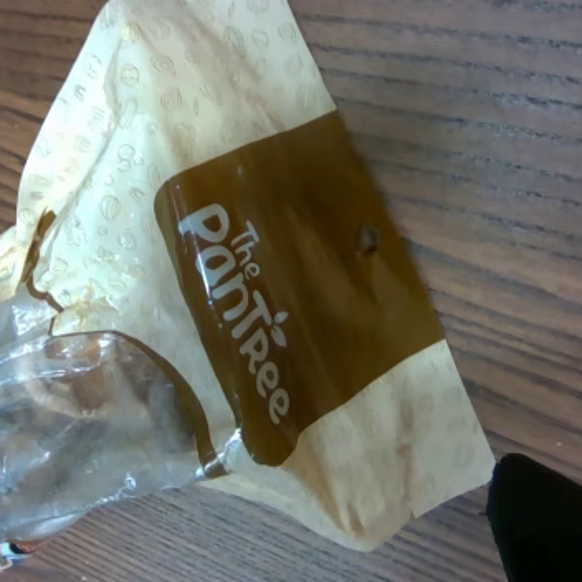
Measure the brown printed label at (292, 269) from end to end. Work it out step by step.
True size ≈ 6.7 cm
Opposite edges: (241, 149), (348, 398)
Size in the image = √((348 - 241)² + (398 - 149)²) = 271 px
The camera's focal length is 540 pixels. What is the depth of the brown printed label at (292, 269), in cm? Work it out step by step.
Distance = focal length · true size / size in the image = 540 · 6.7 / 271 = 13.4 cm
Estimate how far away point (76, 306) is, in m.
0.143
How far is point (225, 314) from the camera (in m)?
0.119
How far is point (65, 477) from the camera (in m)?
0.146
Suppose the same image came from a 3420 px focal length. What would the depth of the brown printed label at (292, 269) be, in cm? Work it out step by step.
Distance = focal length · true size / size in the image = 3420 · 6.7 / 271 = 84.6 cm
